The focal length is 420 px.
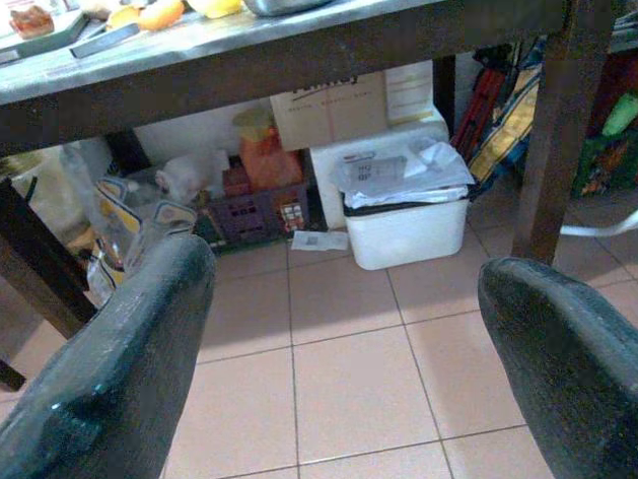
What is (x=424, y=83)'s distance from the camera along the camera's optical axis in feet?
3.596

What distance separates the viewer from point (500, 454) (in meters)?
0.760

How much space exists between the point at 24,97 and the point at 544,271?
0.683m

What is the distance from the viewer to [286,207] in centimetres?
126.0

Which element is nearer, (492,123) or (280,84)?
(280,84)

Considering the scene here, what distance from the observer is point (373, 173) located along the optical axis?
1038 mm

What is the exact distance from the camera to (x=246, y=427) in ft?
2.937

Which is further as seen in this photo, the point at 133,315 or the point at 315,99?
the point at 315,99

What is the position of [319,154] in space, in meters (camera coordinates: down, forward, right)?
(-0.233, 1.143, 0.000)

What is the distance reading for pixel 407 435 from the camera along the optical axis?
0.815 m

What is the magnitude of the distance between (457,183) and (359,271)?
358 millimetres

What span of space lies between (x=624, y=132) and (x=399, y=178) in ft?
1.840

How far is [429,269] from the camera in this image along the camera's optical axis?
1.108m

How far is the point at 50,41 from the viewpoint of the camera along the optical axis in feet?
2.434

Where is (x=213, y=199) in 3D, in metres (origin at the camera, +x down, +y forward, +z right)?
(-0.120, 1.245, -0.316)

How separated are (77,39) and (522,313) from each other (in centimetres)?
100.5

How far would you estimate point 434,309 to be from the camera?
3.326 ft

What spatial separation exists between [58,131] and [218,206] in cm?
62.1

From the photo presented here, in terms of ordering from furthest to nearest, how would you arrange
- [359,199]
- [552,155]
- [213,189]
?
1. [213,189]
2. [359,199]
3. [552,155]

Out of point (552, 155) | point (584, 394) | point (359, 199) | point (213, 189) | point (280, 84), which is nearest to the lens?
point (584, 394)

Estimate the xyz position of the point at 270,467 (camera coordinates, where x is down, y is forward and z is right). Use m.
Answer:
(0.454, 0.826, -0.097)

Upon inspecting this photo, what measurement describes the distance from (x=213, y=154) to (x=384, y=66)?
817 mm
